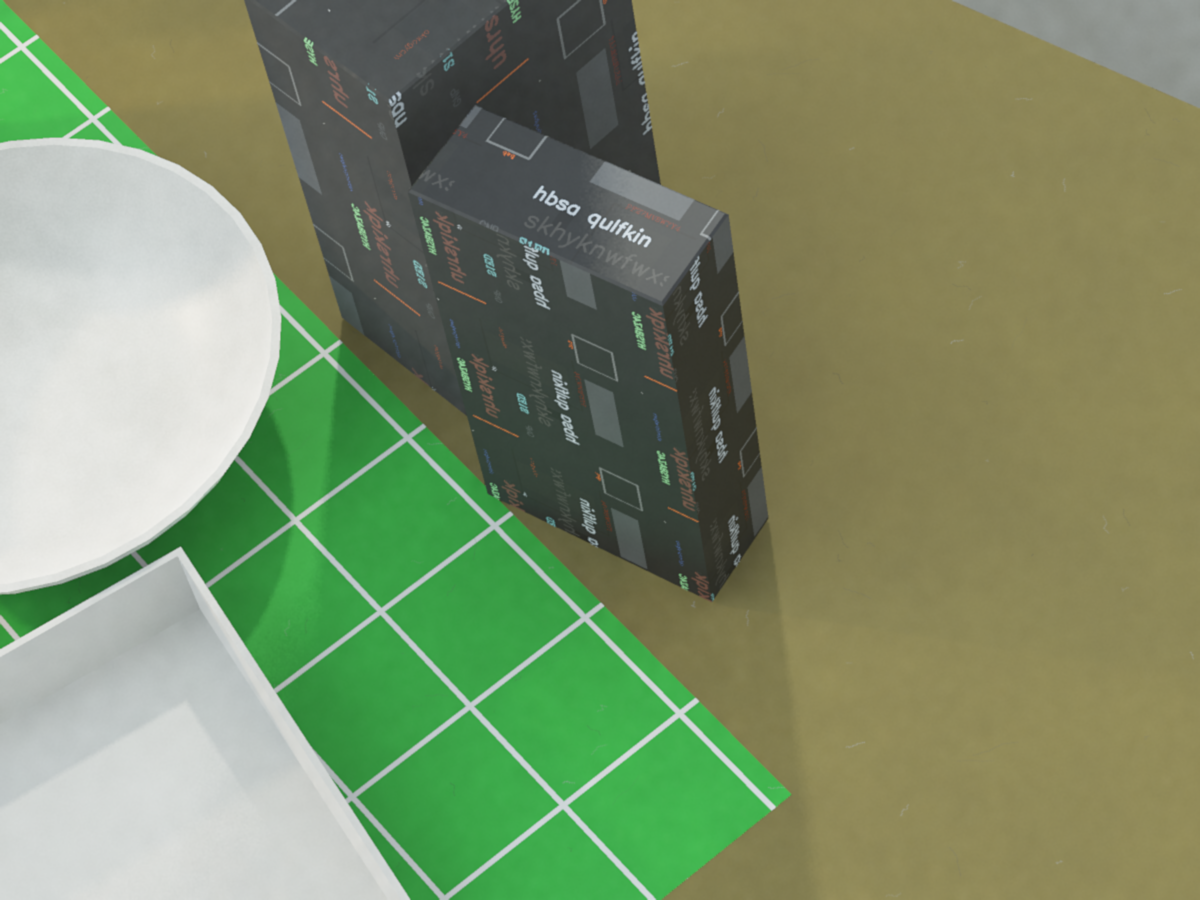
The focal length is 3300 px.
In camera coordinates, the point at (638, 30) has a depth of 119.5 centimeters.
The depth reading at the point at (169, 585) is 105.9 centimeters.
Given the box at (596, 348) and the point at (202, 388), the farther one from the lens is the point at (202, 388).
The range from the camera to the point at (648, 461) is 100.6 centimeters.
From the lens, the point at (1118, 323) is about 110.3 centimeters away.
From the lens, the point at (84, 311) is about 114.8 centimeters away.
